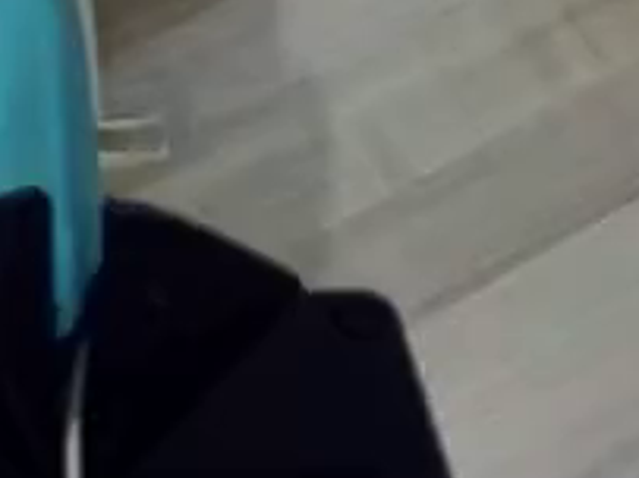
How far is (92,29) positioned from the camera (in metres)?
0.391

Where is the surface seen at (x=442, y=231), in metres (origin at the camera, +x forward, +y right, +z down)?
(0.436, 0.042, -0.003)

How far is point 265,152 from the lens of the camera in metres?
0.416

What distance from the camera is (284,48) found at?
415 mm

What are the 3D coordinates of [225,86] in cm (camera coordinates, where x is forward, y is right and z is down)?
(41.0, -3.3, -5.4)

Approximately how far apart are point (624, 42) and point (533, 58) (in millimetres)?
35

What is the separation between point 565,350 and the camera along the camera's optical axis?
0.453 m

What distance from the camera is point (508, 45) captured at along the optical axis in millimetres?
438

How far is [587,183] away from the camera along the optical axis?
0.450 metres

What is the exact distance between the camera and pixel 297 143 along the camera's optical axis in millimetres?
419

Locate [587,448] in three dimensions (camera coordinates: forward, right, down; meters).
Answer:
(0.458, 0.093, 0.075)

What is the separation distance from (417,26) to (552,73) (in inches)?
2.08

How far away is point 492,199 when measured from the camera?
44.0 centimetres

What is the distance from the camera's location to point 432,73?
43.1cm

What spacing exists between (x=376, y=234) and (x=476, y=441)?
8.4cm
